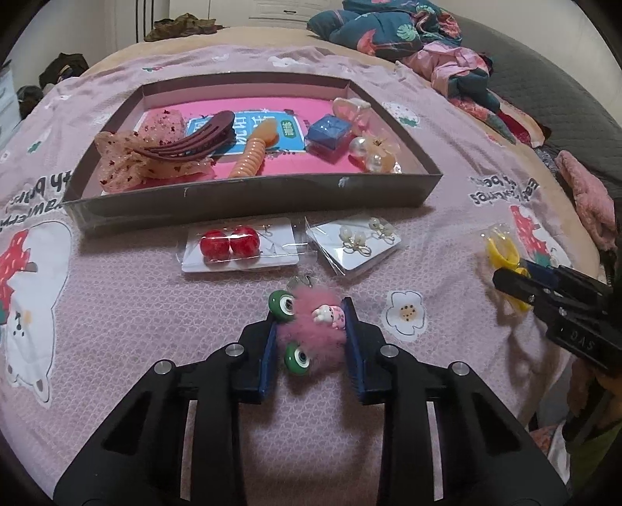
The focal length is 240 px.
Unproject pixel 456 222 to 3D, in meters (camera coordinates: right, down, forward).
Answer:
(0.141, -0.025, 0.200)

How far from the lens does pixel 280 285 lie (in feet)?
0.445

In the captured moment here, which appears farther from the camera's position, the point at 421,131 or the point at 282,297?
the point at 421,131

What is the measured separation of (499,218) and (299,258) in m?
0.251

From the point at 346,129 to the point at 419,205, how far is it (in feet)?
0.333

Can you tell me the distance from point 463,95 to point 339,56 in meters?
0.459

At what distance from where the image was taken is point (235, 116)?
0.754 ft

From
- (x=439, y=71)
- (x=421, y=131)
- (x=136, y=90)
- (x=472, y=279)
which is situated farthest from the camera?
(x=439, y=71)

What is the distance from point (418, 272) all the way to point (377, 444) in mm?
118

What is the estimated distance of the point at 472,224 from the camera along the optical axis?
20.2cm

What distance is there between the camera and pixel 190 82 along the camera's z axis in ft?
0.755

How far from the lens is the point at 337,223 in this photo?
0.164 m

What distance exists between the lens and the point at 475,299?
15.4cm

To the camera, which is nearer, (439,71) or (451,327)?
(451,327)

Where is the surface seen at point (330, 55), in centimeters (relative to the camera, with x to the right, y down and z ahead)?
(4.9, -48.6, 46.1)

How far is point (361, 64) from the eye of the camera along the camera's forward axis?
48.6 cm

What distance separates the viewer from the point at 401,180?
0.557ft

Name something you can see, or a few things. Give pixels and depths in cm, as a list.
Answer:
- blue box [329, 132]: 20.1 cm
- lacy bow clip [128, 160]: 13.2 cm
- tray [249, 199]: 14.6 cm
- pink pom-pom charm [315, 331]: 9.2 cm
